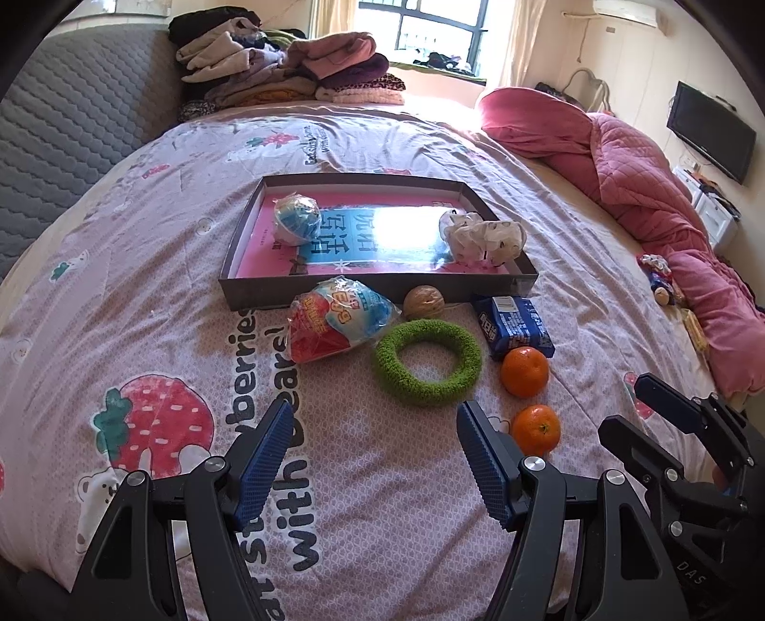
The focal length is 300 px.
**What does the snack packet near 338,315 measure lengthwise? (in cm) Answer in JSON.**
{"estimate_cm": 7.1}

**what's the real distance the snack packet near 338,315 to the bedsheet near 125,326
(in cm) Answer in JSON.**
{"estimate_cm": 21.4}

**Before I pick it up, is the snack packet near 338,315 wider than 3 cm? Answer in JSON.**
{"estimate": true}

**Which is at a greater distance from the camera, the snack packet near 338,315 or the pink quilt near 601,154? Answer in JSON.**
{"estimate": "pink quilt"}

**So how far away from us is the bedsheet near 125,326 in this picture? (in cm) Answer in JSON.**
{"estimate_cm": 20.4}

